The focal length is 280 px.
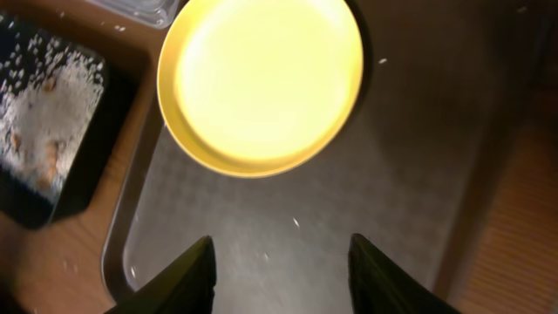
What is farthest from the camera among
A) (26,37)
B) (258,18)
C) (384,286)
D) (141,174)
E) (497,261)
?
(26,37)

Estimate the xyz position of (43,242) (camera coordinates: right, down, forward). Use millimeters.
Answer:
(-265, 99, 318)

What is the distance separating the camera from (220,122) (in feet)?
0.867

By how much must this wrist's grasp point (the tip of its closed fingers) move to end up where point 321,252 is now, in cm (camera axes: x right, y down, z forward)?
(3.8, 4.6, 14.2)

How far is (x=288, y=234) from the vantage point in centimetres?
24.5

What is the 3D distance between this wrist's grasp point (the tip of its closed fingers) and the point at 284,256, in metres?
0.158

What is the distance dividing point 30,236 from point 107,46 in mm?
235

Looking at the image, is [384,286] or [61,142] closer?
[384,286]

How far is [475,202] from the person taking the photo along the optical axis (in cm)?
20.9

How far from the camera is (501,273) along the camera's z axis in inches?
8.07

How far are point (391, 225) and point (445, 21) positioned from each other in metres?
0.167

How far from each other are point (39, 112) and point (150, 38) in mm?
163

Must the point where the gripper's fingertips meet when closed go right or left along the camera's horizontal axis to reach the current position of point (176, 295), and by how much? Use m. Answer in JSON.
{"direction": "left", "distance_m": 0.022}

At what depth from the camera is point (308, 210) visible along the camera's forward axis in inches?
9.50

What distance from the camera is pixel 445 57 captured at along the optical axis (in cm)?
22.0

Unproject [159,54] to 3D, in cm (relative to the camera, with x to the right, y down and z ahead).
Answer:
(-12.0, -10.4, 29.0)

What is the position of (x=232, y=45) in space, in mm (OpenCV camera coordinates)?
(-41, -103, 266)

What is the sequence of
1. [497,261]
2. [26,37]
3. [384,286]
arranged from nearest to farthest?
[384,286], [497,261], [26,37]

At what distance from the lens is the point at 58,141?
31.4cm

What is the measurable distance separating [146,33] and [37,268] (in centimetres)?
29.0

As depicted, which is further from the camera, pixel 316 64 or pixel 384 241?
pixel 316 64

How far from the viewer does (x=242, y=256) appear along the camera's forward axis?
0.254 metres

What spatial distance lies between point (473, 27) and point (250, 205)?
0.755 feet

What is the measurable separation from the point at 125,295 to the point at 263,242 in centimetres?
15.8

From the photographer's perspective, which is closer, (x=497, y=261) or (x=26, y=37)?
(x=497, y=261)

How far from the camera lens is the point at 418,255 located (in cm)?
21.7

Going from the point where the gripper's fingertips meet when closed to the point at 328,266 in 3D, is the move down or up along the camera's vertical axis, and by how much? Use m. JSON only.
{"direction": "down", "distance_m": 0.057}
